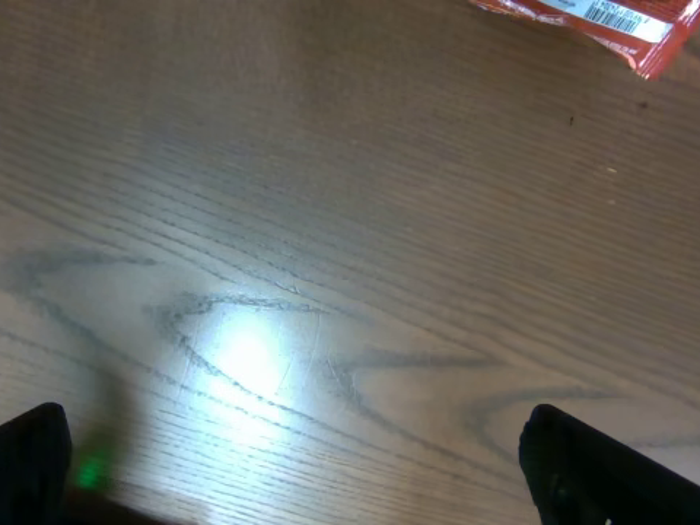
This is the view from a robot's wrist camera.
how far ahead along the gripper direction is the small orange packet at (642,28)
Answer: 17.9 centimeters
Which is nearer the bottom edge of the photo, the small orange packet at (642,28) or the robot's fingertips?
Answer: the robot's fingertips
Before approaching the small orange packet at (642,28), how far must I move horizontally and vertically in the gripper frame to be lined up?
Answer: 16.6 centimeters to the right and 7.5 centimeters up
